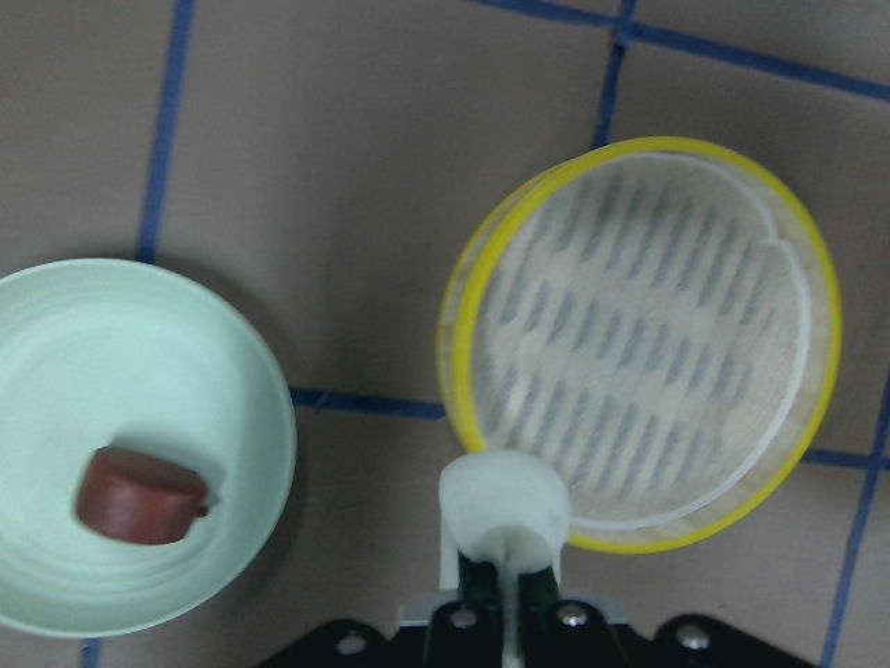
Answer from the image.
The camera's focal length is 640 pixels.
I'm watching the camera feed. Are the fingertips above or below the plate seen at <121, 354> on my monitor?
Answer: In the picture, the fingertips are below the plate seen at <121, 354>.
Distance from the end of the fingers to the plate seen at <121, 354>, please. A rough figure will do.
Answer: It measures 10 in.
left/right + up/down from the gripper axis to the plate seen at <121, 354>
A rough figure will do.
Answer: You'd move 7 in to the left and 1 in up.
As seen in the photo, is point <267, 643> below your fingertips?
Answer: Yes.
